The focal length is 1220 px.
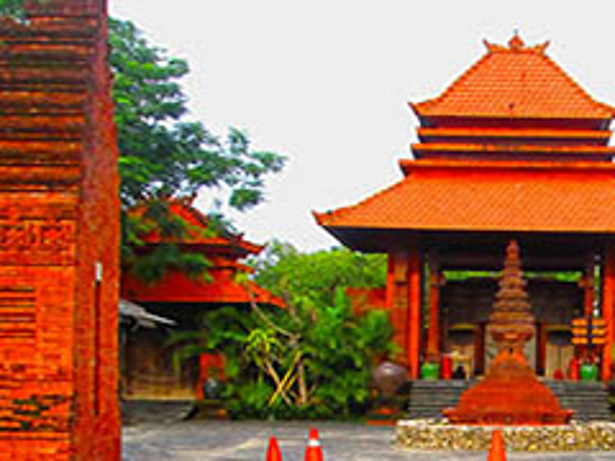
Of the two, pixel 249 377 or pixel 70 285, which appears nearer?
pixel 70 285

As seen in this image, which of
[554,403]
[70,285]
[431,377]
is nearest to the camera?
[70,285]

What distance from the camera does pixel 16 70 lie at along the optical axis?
11.0 metres

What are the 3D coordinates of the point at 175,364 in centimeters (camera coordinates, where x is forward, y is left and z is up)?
(3163, 322, -339)

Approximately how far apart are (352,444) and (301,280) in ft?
91.4

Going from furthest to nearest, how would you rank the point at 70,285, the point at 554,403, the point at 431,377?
the point at 431,377 → the point at 554,403 → the point at 70,285

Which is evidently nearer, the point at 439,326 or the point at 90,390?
the point at 90,390

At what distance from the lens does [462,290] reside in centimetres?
3283

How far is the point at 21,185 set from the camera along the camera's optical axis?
35.0 feet

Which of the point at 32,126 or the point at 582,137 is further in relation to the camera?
the point at 582,137

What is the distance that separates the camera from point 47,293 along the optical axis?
413 inches

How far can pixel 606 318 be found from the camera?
89.5 feet

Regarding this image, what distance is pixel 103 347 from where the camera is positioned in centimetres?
1162

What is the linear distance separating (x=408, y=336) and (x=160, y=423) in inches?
227

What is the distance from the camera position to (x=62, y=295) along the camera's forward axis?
34.3ft

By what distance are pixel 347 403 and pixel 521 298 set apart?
7275 mm

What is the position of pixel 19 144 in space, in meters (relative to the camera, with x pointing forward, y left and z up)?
(10.73, 2.32, 0.70)

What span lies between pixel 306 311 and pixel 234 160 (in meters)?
5.01

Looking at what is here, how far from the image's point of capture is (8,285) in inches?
415

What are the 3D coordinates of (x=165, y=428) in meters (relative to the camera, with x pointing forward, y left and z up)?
(25.37, 2.79, -4.01)

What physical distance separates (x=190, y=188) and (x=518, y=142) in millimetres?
8077

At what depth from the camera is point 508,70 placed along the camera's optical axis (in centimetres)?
3191

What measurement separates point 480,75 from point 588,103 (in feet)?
10.3
